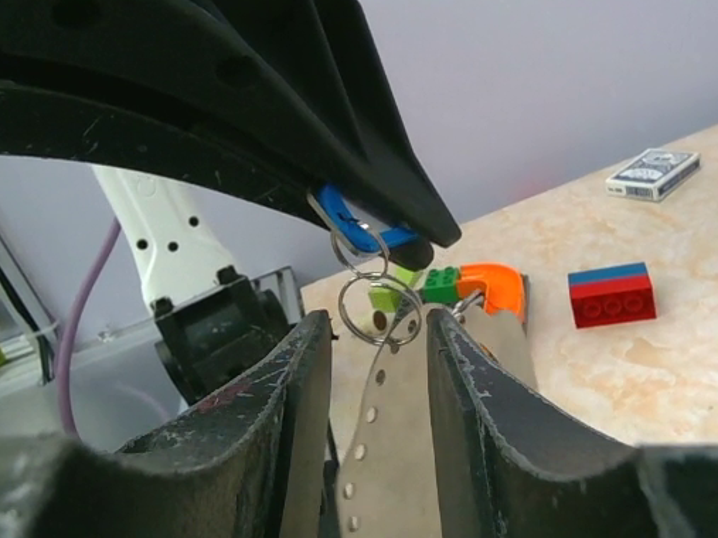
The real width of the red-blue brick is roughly 6.2 cm.
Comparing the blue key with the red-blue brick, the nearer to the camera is the blue key.
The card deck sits 68.0 cm from the camera.
